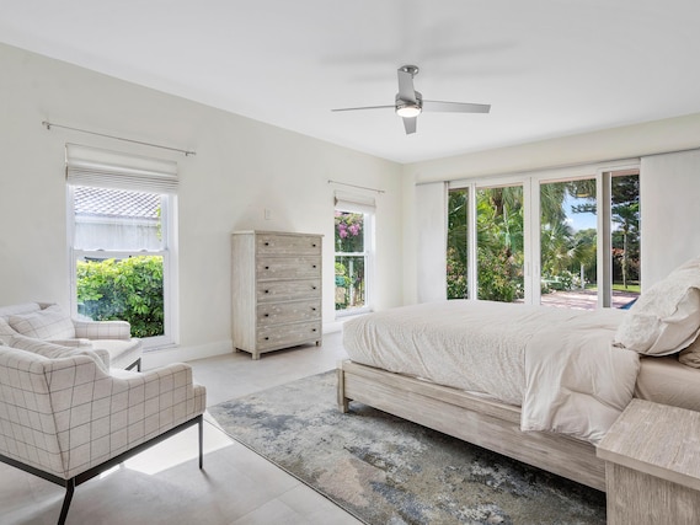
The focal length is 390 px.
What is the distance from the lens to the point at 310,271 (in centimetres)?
469

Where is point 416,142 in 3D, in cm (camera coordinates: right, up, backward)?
(91, 164, -533)

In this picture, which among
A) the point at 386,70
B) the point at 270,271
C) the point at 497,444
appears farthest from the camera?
the point at 270,271

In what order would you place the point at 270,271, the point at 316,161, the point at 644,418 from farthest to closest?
the point at 316,161
the point at 270,271
the point at 644,418

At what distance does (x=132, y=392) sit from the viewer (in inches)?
68.6

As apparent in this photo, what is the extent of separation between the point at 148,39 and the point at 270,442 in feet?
9.48

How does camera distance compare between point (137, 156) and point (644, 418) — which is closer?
point (644, 418)

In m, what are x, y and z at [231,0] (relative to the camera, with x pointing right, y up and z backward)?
(-0.71, 1.57, -2.39)

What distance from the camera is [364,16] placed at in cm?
251

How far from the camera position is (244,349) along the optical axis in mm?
4291

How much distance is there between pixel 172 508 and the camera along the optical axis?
1.77 m

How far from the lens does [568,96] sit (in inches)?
146

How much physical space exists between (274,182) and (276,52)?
1.97 meters

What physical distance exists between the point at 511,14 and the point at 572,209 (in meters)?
3.30

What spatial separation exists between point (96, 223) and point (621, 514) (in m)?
4.07

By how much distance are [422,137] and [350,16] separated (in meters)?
2.75

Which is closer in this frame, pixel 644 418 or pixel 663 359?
pixel 644 418

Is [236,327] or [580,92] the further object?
[236,327]

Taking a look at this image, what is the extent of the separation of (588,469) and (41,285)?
3833 millimetres

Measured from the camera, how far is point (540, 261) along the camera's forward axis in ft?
17.3

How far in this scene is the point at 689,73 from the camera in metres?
3.19

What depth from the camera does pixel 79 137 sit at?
3370 mm

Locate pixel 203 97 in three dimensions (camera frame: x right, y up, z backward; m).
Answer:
(-1.45, 1.63, -3.97)
